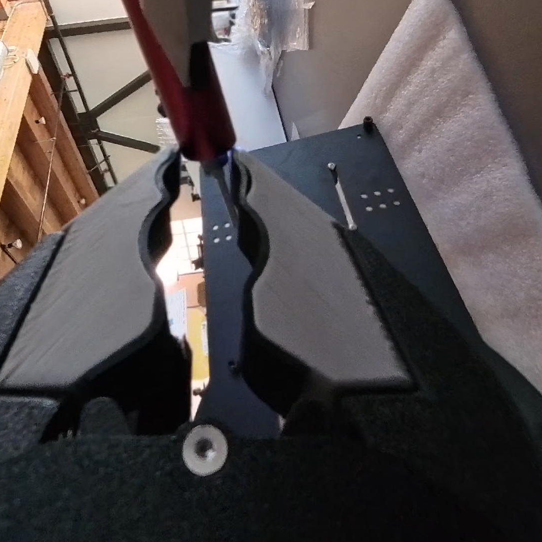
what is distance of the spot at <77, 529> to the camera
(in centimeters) 4.9
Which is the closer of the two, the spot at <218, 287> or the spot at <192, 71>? spot at <192, 71>
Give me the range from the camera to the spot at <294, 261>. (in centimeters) 8.9
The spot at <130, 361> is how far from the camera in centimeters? 6.9
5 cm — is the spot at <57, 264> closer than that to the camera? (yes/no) no
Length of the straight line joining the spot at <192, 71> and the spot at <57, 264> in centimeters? 6.1
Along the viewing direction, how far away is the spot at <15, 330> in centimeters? 6.9
